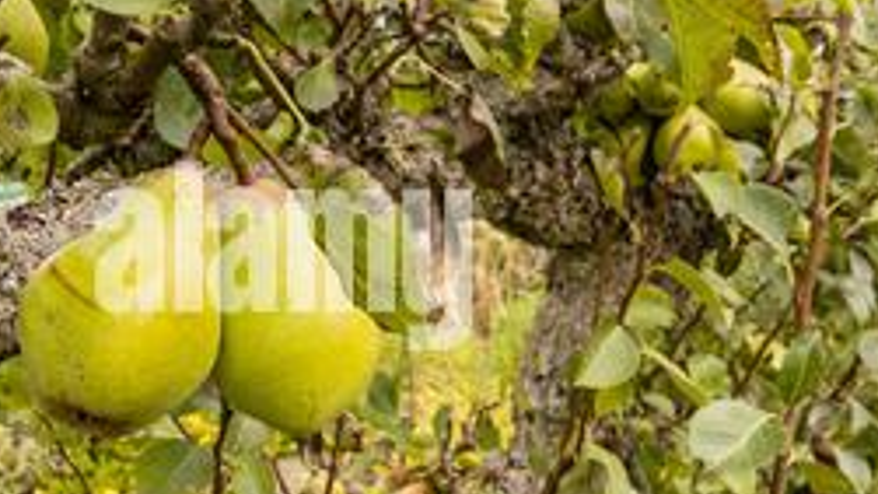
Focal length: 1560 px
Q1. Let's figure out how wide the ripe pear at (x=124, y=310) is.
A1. Approximately 0.060 m

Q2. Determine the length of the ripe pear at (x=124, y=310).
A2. Approximately 0.086 m

